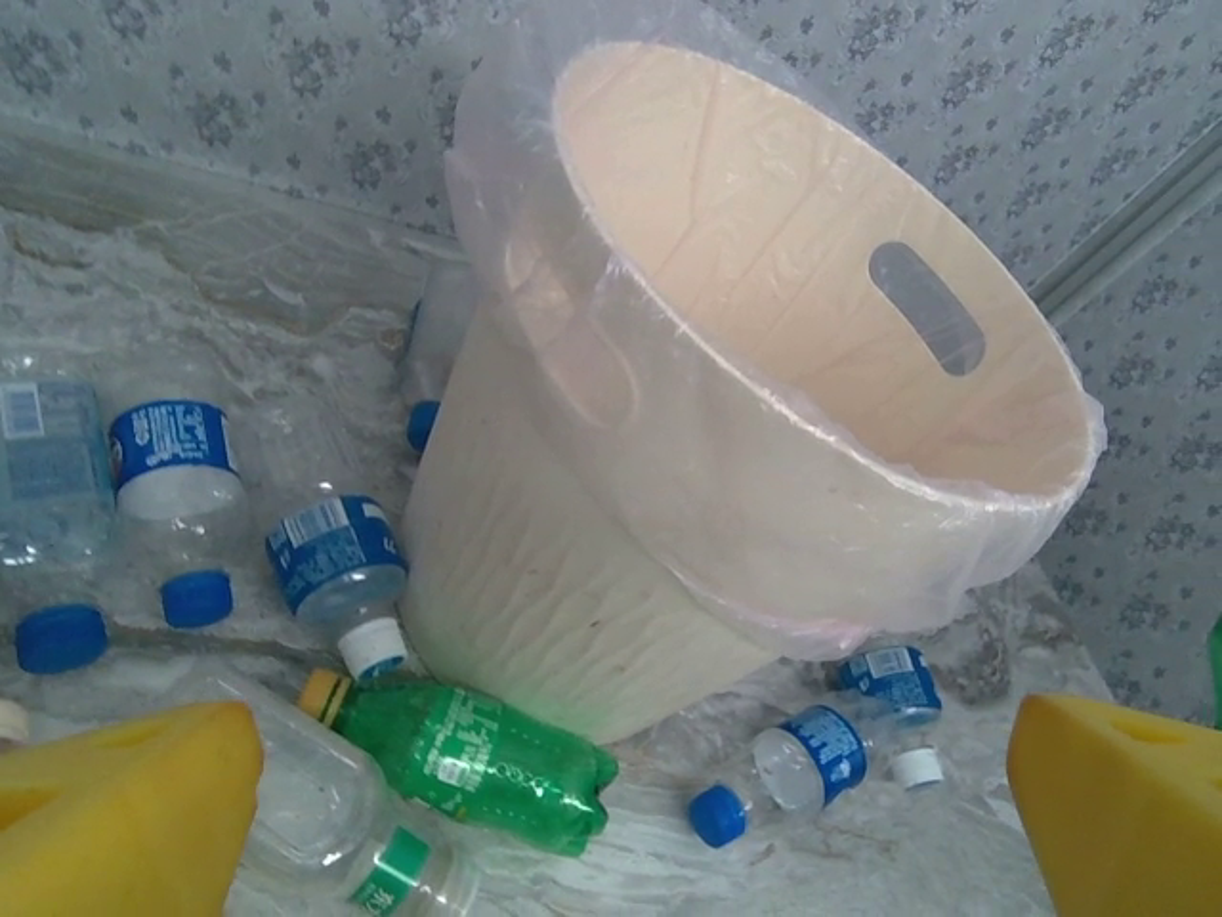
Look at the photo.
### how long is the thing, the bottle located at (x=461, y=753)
16.0 cm

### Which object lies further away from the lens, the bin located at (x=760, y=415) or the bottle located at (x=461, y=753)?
the bottle

